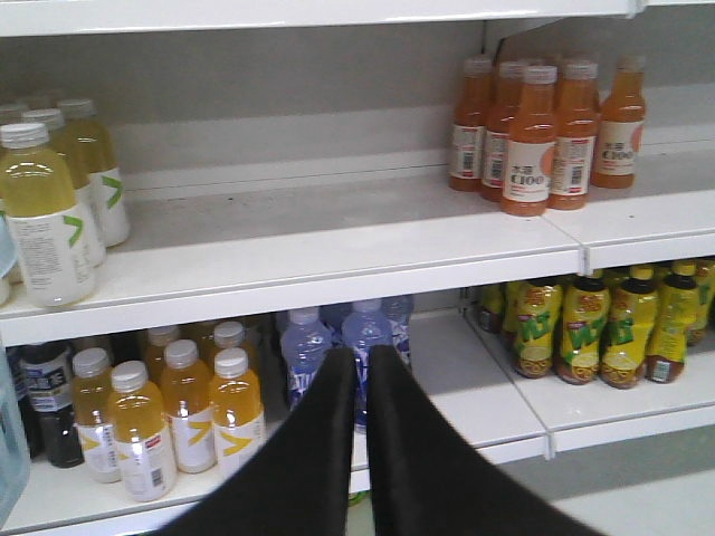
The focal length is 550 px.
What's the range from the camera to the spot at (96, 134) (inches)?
25.9 inches
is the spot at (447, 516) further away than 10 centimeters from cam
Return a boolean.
false
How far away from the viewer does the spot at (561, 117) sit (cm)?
75.2 centimeters
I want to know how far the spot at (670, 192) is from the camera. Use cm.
85.2 centimeters
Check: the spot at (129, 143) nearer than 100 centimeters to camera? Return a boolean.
true
